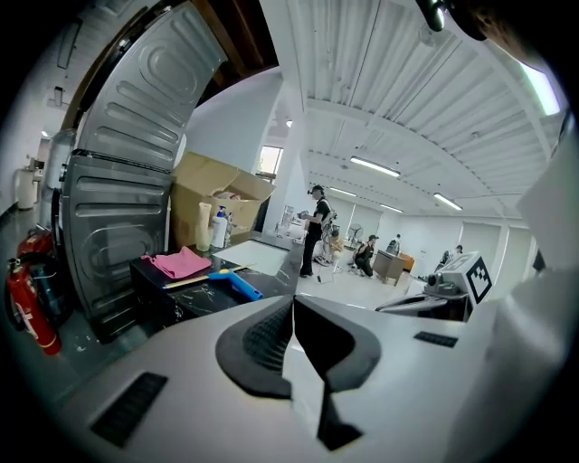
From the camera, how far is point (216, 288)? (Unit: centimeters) 32.9
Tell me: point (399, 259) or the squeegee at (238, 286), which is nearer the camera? squeegee at (238, 286)
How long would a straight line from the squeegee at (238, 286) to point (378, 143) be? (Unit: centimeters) 320.0
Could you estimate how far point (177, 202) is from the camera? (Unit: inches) 24.6
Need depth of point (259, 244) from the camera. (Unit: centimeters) 88.1
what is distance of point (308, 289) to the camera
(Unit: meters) 2.024
